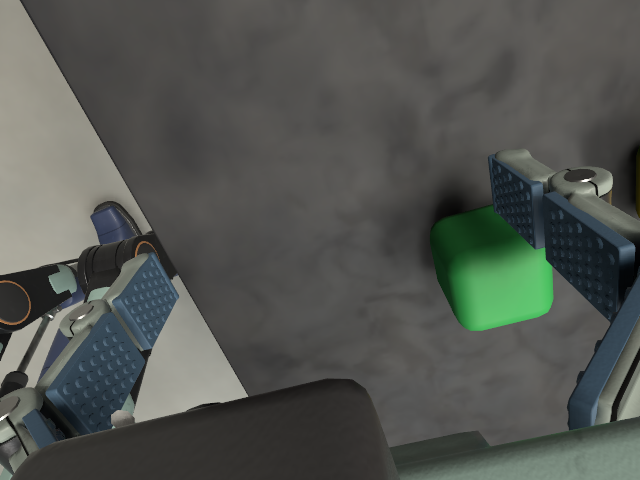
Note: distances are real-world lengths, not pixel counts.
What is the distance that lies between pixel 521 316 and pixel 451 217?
5.6 centimetres

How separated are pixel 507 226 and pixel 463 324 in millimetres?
49

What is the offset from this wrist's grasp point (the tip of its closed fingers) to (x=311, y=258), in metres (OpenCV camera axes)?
(-0.005, 0.014, 0.057)

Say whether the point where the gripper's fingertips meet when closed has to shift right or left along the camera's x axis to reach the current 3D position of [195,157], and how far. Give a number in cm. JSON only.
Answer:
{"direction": "left", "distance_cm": 6.0}

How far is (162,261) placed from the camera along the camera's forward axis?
2.391 feet

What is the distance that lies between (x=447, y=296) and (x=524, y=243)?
46 mm

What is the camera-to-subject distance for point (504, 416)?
0.967 feet

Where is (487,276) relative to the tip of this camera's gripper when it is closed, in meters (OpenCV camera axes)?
(0.071, 0.019, 0.005)

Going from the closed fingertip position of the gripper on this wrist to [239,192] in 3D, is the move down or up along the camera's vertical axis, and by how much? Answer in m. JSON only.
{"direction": "up", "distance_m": 0.020}

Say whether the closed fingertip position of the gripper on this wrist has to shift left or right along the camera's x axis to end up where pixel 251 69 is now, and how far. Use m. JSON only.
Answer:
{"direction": "left", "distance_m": 0.031}

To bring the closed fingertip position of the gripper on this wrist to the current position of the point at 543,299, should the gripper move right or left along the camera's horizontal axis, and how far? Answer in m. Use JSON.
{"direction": "right", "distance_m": 0.098}

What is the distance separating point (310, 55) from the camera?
180 mm

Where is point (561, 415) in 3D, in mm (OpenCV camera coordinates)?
(171, 124, 296)

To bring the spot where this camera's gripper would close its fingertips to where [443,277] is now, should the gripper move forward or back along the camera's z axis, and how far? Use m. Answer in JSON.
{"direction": "forward", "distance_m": 0.029}

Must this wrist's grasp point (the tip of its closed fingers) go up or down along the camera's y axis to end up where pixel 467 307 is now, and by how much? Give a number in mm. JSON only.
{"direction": "down", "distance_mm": 34}

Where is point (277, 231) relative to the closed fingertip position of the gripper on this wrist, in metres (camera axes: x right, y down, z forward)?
(-0.023, -0.001, 0.048)

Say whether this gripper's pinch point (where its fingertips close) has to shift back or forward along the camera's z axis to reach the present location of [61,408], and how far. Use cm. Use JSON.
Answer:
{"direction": "back", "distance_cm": 5.9}

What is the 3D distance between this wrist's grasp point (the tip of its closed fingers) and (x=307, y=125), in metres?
0.06

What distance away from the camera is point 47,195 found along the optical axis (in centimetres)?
110.6

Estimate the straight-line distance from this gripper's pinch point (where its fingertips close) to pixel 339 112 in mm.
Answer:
59
